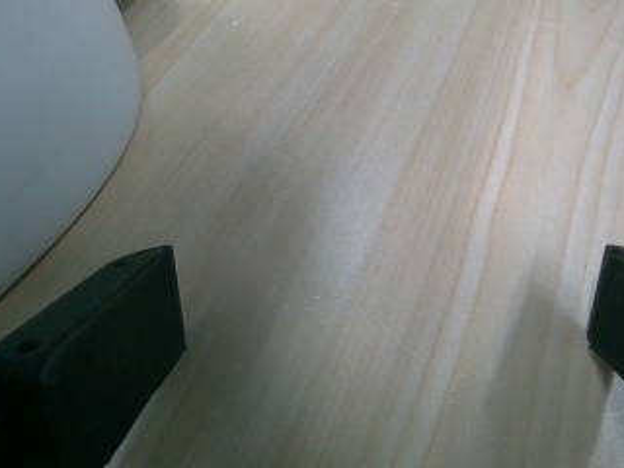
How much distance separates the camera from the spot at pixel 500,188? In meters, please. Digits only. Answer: 0.112
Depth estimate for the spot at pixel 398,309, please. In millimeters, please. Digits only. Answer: 98
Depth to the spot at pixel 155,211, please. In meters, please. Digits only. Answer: 0.114
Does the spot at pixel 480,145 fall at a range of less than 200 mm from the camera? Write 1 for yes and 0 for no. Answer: 1
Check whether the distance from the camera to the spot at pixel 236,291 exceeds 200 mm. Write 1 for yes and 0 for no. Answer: 0
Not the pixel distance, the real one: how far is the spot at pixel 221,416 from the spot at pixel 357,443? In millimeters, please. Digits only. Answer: 29
